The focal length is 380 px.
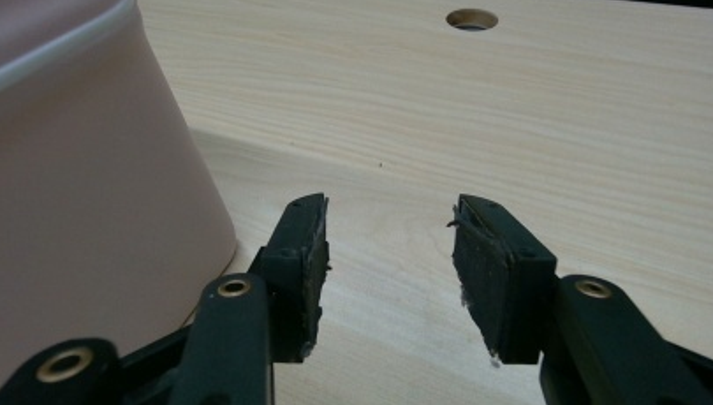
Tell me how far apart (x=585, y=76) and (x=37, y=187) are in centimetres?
34.1

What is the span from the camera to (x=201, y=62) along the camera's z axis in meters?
0.346

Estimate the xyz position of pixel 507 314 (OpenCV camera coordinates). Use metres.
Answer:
(0.029, 0.021, 0.073)

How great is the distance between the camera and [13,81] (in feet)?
0.292

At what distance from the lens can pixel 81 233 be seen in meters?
0.117

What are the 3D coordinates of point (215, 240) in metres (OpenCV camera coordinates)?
(-0.067, 0.018, 0.182)

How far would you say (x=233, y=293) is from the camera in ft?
0.226

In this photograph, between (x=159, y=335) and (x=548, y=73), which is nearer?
(x=159, y=335)

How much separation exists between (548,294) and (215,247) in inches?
6.00

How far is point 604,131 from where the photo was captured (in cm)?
25.3

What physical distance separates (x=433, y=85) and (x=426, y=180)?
0.104 m

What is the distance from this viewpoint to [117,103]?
0.376 ft

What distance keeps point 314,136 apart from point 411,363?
16.4 centimetres

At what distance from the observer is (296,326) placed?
0.076 meters

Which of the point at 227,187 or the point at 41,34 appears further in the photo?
the point at 227,187

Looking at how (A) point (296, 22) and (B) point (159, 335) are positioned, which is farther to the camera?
(A) point (296, 22)

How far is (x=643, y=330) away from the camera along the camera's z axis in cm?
5.8

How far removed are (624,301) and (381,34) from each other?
347 mm

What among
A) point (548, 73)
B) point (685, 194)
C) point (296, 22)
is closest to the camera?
point (685, 194)

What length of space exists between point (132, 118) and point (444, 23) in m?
0.328

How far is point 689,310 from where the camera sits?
173 millimetres

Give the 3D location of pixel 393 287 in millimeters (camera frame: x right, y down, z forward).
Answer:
(18, 42, 189)

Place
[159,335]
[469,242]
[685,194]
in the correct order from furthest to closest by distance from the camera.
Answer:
[685,194], [159,335], [469,242]
